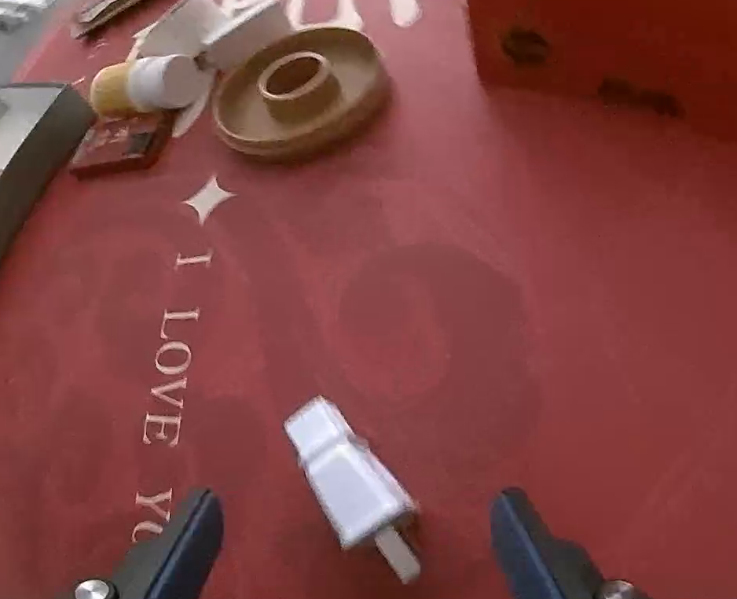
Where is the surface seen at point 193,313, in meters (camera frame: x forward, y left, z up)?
(0.194, 0.073, -0.004)

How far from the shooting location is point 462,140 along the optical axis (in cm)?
19.5

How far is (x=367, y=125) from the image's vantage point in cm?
21.0

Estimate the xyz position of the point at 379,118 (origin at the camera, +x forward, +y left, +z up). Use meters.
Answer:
(0.211, -0.005, 0.083)

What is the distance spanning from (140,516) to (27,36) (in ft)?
4.469

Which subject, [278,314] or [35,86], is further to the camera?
[35,86]

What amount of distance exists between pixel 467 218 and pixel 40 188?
0.868ft

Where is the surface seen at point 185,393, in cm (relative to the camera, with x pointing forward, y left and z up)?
(18.0, 7.3, -3.6)

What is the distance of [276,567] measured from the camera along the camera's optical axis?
0.145 metres

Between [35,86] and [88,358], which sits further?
[35,86]

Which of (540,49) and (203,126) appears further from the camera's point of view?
(203,126)

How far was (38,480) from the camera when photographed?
0.184 meters

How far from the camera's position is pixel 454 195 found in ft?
0.607

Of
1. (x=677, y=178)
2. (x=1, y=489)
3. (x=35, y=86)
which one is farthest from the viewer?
(x=35, y=86)

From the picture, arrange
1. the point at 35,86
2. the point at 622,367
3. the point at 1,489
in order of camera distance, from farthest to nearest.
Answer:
the point at 35,86, the point at 1,489, the point at 622,367

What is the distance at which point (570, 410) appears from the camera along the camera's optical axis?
0.472ft

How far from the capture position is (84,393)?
194 mm

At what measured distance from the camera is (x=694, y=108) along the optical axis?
0.159 metres

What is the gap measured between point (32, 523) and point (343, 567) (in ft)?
0.532

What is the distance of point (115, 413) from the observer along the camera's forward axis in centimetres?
18.5

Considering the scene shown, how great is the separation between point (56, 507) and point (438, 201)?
21.6 centimetres

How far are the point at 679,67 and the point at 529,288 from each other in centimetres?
11.2

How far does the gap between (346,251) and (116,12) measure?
357 millimetres
